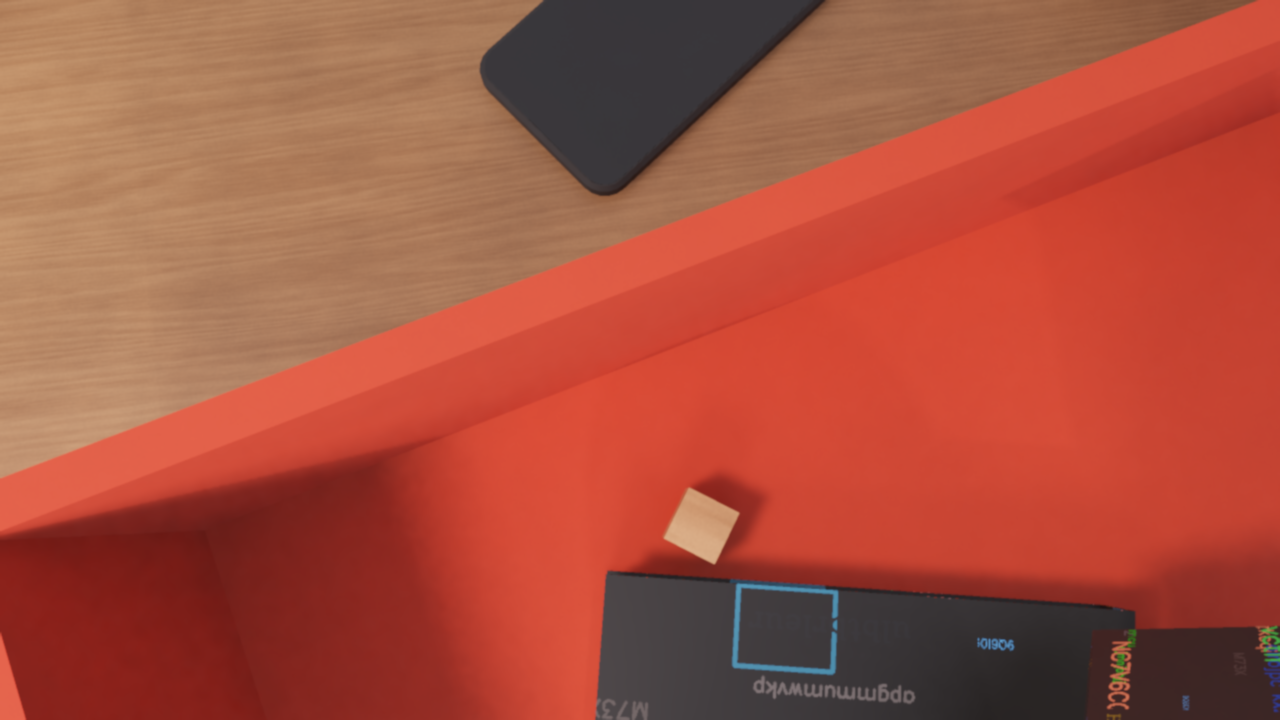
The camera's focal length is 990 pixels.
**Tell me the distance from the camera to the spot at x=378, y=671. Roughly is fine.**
Seen from the camera, the spot at x=378, y=671 lies at a depth of 321mm.

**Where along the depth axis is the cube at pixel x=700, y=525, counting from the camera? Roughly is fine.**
In this image, the depth of the cube at pixel x=700, y=525 is roughly 312mm.

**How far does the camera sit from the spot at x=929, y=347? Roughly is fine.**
Seen from the camera, the spot at x=929, y=347 lies at a depth of 339mm.

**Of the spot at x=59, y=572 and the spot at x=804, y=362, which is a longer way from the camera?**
Given the spot at x=59, y=572 and the spot at x=804, y=362, the farther one from the lens is the spot at x=804, y=362.

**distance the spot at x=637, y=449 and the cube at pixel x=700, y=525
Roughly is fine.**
In the real scene, the spot at x=637, y=449 and the cube at pixel x=700, y=525 are separated by 36mm, point to point.

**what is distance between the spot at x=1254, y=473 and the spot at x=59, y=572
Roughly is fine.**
The 3D distance between the spot at x=1254, y=473 and the spot at x=59, y=572 comes to 360mm.

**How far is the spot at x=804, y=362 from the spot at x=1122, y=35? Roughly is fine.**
The distance of the spot at x=804, y=362 from the spot at x=1122, y=35 is about 170mm.

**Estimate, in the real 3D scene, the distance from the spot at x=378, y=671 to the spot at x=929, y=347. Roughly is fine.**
As the crow flies, the spot at x=378, y=671 to the spot at x=929, y=347 is 213mm.

